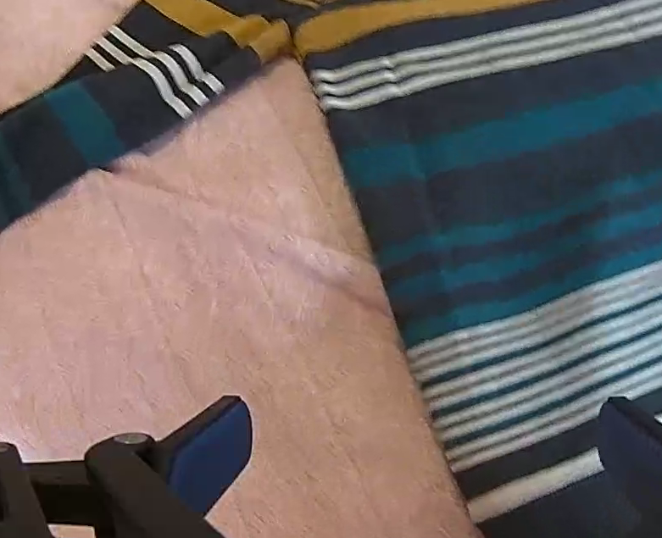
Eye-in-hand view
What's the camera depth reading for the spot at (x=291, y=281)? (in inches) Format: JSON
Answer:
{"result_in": 13.4}
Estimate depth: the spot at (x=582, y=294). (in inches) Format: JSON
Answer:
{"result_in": 11.8}
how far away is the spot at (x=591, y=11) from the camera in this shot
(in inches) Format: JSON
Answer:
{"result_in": 15.2}
